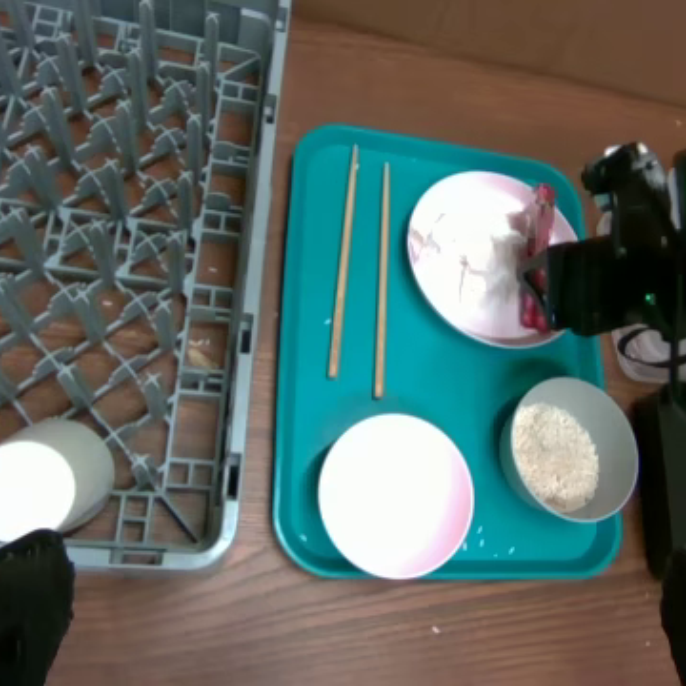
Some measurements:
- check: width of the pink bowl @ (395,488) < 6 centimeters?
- No.
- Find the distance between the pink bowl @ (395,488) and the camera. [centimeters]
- 48.2 centimeters or so.
